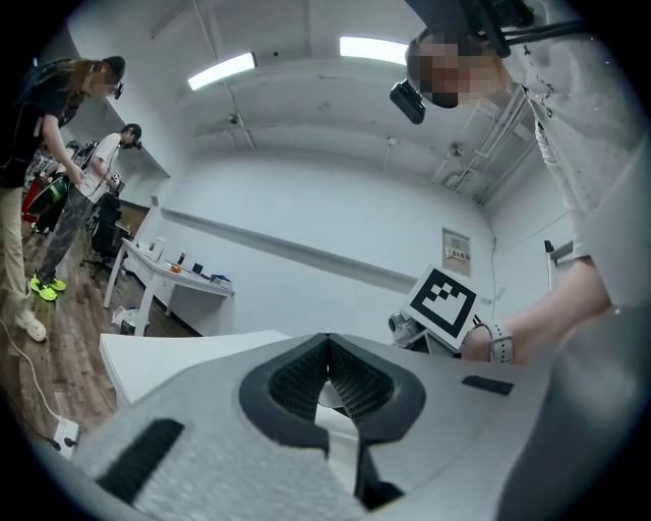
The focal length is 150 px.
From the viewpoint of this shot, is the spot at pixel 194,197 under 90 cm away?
no
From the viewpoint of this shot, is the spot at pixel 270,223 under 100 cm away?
no
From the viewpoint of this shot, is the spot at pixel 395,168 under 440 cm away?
yes
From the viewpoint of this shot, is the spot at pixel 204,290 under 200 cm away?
yes
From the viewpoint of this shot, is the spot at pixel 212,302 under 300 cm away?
yes
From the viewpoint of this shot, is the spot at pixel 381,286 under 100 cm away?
no
